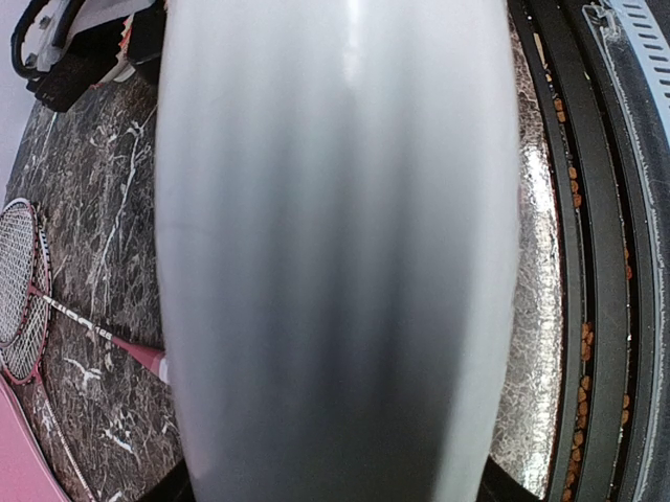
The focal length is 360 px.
**The spot at pixel (66, 168) or the spot at pixel (601, 154), farther from camera?**
the spot at pixel (66, 168)

**Can you tell how far the spot at pixel (108, 163) is from the camera (millimetres)?**
309 mm

**If you measured straight from the spot at pixel (108, 163) to the spot at pixel (66, 168) with a ruler, what would you get (millimetres)?**
98 mm

**What is the depth value of the spot at pixel (526, 84) (millimetres)?**
186 mm

